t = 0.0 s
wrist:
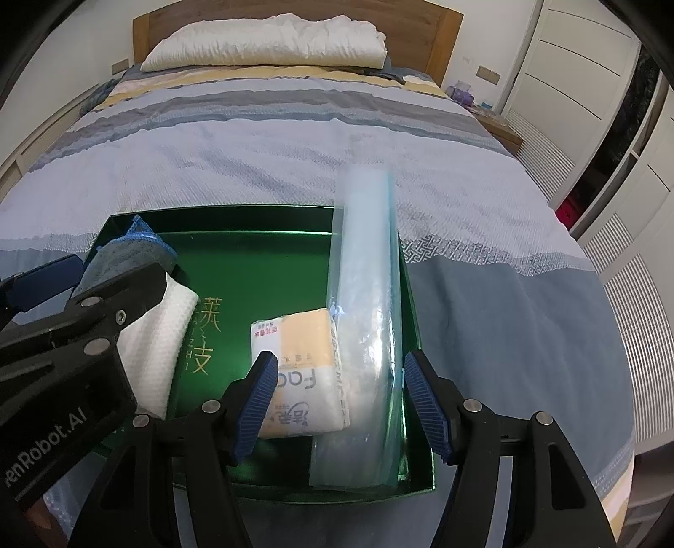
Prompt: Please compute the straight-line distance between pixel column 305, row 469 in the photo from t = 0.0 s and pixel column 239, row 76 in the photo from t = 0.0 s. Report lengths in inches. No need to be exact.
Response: 36 inches

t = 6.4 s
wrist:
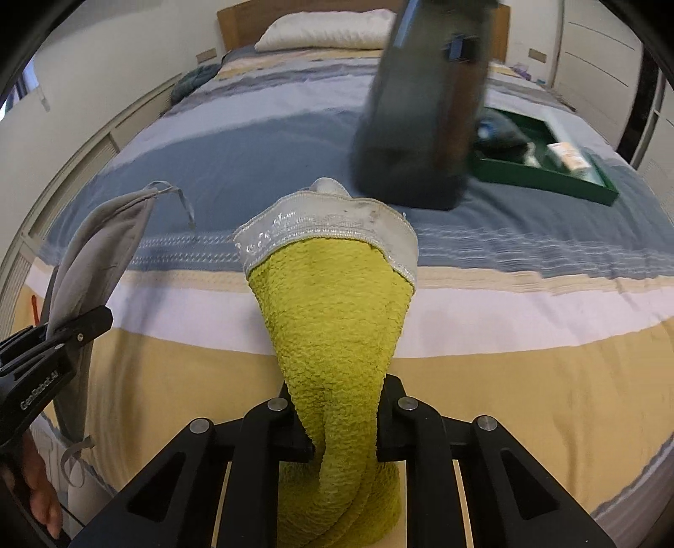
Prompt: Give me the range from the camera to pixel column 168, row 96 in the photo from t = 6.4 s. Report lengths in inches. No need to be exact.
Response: 45 inches

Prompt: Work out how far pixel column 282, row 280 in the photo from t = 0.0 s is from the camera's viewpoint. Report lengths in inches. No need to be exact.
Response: 8 inches

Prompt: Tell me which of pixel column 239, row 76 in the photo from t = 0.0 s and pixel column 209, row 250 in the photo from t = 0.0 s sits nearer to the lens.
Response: Pixel column 209, row 250 in the photo from t = 0.0 s

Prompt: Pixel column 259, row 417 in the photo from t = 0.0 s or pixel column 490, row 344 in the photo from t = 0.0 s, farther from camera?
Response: Pixel column 490, row 344 in the photo from t = 0.0 s

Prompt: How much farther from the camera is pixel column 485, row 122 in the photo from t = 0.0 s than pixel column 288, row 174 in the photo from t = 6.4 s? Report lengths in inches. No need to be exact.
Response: 22 inches

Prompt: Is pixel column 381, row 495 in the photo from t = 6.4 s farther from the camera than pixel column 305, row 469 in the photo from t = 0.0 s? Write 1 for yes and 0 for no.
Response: 0

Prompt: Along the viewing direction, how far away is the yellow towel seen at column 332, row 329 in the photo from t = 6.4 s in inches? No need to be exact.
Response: 3 inches

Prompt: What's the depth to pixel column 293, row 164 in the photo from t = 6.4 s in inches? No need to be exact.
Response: 13 inches

